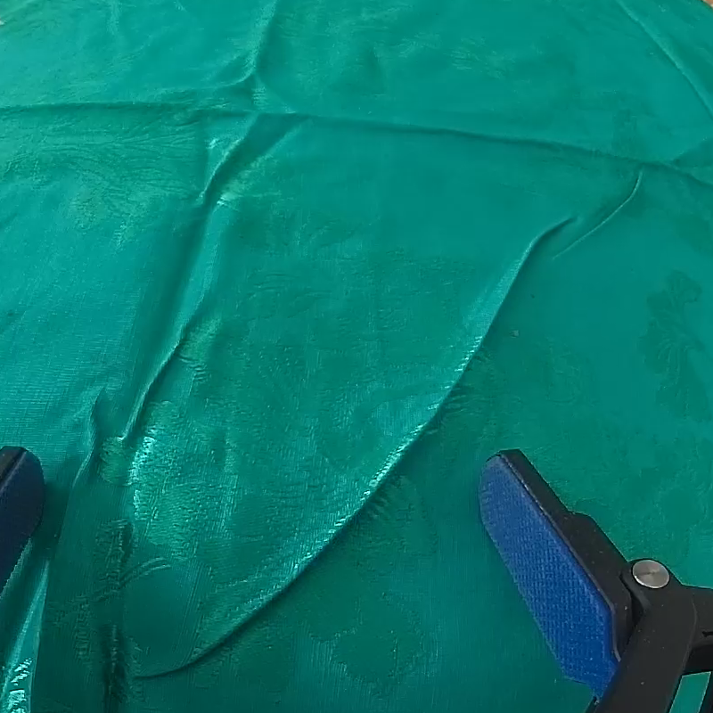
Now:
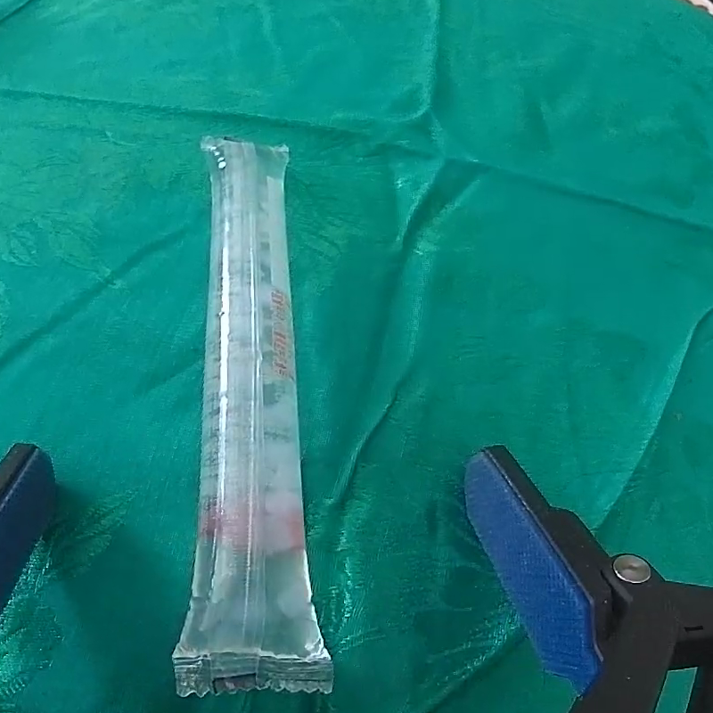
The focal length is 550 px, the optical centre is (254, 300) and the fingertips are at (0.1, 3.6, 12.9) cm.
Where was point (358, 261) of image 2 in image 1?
[161, 218]
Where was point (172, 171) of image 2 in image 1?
[7, 162]
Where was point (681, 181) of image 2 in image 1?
[538, 106]
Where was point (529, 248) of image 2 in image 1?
[342, 185]
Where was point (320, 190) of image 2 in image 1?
[136, 161]
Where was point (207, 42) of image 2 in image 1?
[58, 42]
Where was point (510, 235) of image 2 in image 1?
[322, 176]
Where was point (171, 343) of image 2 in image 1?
out of view
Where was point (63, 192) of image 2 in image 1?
out of view
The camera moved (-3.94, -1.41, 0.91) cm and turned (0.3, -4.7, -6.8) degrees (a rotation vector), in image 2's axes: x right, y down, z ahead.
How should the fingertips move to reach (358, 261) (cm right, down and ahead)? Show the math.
Same point in image 1: (161, 218)
Lens distortion: small
Corrected for the turn = (161, 218) rotated by (-0.3, 4.7, 6.8) degrees = (217, 214)
Shift in x = 217 − 358 = -141 px
Pixels from centre = 217 − 254 = -37 px
Depth = (focal length × move right − pixels from centre × move ahead) / shift = (550 × (-3.94) − (-37) × 0.91) / (-141) = (-2167 − (-33.67)) / (-141) = -2133.33 / (-141) = 15.1 cm
Right of the camera = (x − centre x) × depth / focal length = (358 − 254) × 15.1 / 550 = 2.9 cm
Down from the camera = (y − centre y) × depth / focal length = (261 − 300) × 15.1 / 550 = -1.1 cm
From the fingertips = (right, down, depth) − fingertips = (2.9, -1.1, 15.1) − (0.1, 3.6, 12.9) = (2.8, -4.7, 2.2) cm
Between the fingers? no
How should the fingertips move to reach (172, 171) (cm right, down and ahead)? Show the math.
Same point in image 1: (7, 162)
Lens distortion: too large to triangulate
Depth ≈ 17.5 cm
Right of the camera = (x − centre x) × depth / focal length = (172 − 254) × 17.5 / 550 = -2.6 cm
Down from the camera = (y − centre y) × depth / focal length = (171 − 300) × 17.5 / 550 = -4.1 cm
From the fingertips = (right, down, depth) − fingertips = (-2.6, -4.1, 17.5) − (0.1, 3.6, 12.9) = (-2.7, -7.7, 4.6) cm
Between the fingers? no
